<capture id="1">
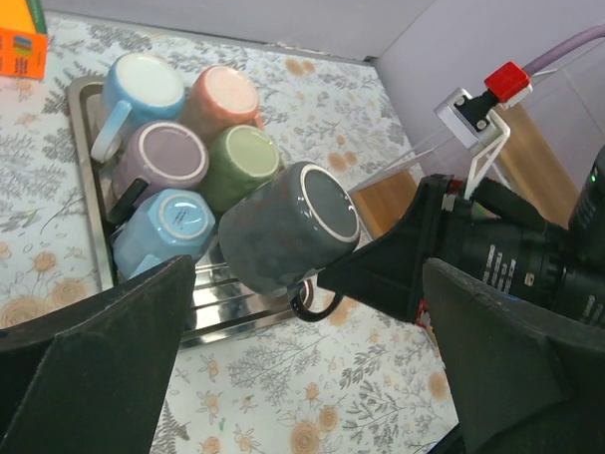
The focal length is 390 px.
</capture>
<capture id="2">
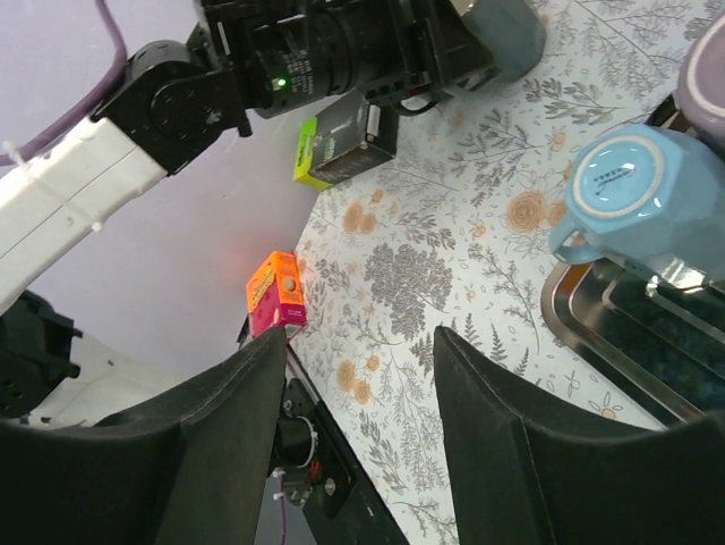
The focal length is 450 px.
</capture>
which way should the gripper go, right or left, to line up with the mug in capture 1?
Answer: left
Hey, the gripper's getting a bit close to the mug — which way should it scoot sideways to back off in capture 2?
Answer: left
